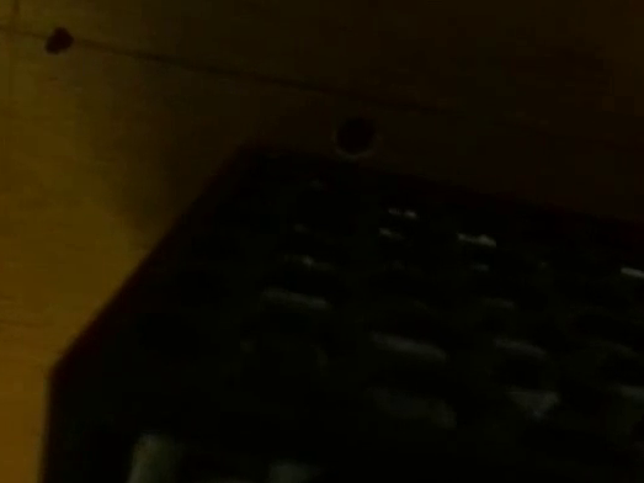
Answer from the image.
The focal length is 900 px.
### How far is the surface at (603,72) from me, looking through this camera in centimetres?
20.1 centimeters

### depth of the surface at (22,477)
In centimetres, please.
24.1 centimeters

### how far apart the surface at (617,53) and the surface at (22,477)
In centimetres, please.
18.4 centimeters

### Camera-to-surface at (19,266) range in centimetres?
22.5 centimeters

